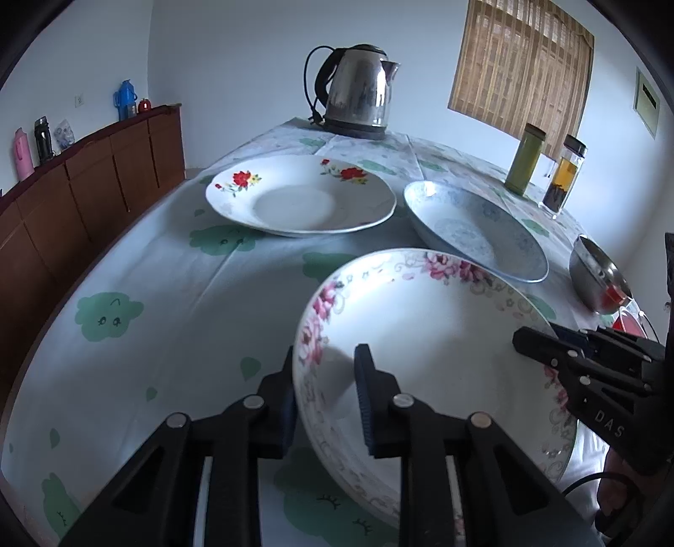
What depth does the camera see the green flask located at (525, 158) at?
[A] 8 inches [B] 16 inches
[B] 16 inches
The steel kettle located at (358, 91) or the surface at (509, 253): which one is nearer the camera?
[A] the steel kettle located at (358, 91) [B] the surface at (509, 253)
[B] the surface at (509, 253)
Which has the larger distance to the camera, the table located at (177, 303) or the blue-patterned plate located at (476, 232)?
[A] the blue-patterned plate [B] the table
[A] the blue-patterned plate
